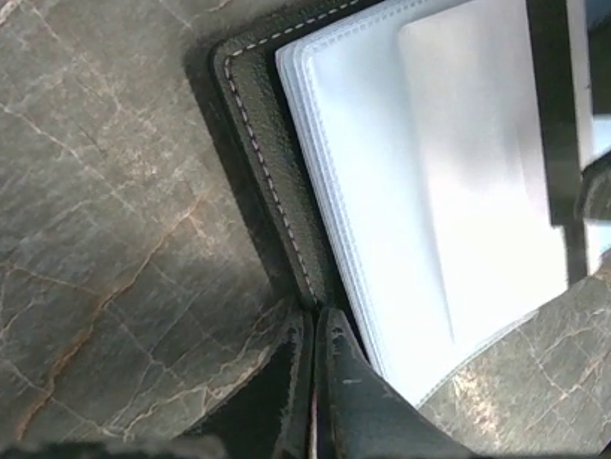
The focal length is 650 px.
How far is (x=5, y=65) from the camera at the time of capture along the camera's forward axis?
10.9 cm

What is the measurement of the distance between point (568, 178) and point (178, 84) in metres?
0.108

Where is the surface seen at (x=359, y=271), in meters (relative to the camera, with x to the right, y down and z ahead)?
(0.012, 0.009, 0.143)

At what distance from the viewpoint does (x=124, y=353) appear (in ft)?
0.429

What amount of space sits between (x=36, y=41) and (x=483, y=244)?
0.363 feet

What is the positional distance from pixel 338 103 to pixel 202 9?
3.2 centimetres

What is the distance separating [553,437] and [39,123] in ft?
0.637

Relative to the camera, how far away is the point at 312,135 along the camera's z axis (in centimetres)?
13.0

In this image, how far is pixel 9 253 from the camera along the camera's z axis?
0.379 feet

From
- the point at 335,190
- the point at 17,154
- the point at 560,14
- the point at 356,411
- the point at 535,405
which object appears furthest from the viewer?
the point at 535,405

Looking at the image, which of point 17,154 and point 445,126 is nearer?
point 17,154

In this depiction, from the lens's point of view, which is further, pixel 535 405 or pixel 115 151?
pixel 535 405

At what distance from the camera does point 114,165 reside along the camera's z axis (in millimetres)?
122

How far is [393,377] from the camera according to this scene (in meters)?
0.156

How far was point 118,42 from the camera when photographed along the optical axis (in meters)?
0.118

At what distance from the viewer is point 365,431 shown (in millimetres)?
80

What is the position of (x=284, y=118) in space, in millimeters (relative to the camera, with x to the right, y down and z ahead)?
(-4, -22, 132)

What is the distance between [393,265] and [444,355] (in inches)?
1.27

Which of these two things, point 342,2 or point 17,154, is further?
point 342,2

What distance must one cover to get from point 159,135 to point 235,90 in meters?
0.017

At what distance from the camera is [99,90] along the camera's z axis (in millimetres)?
118

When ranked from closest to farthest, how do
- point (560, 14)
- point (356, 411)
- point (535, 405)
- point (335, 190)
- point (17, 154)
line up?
point (356, 411) < point (17, 154) < point (335, 190) < point (560, 14) < point (535, 405)

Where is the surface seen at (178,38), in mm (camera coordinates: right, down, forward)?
(-24, -36, 124)
